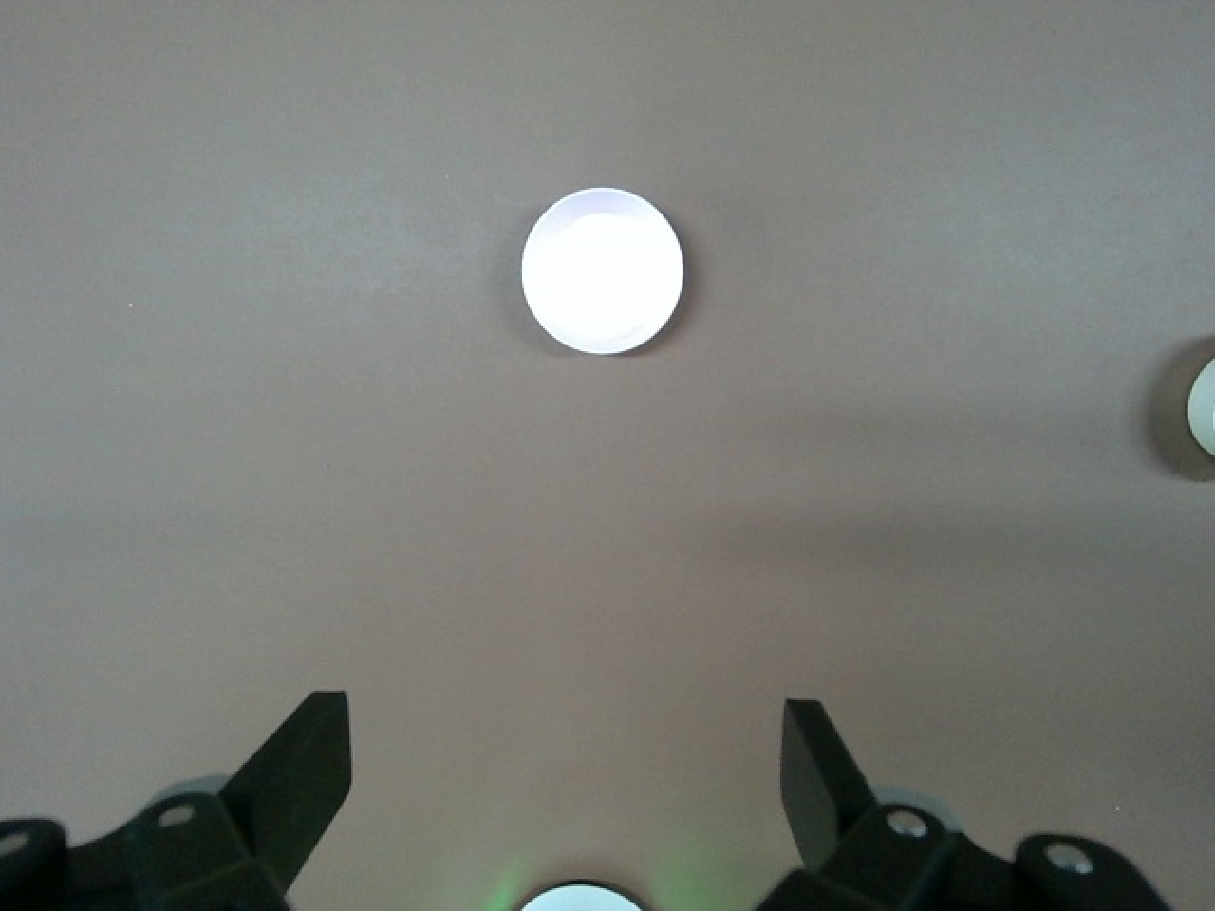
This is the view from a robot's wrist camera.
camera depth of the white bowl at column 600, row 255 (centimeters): 57.3
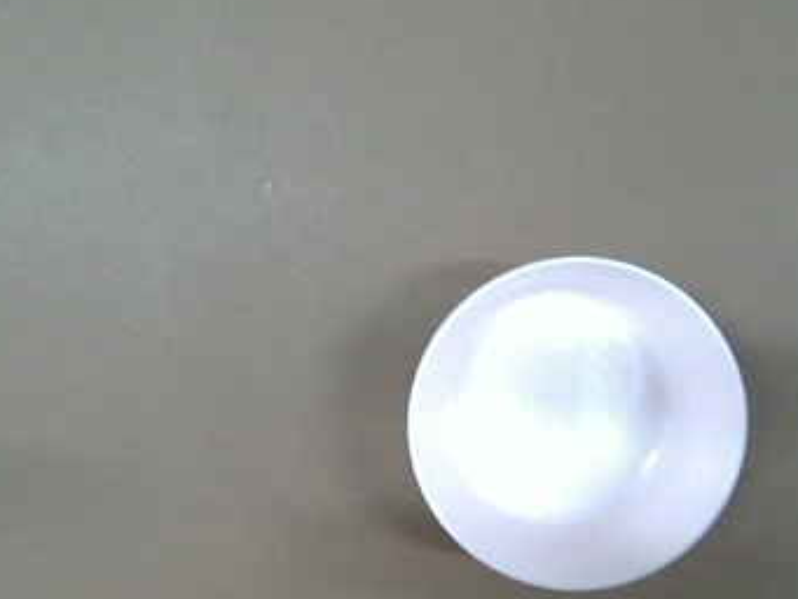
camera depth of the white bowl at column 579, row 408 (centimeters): 35.3
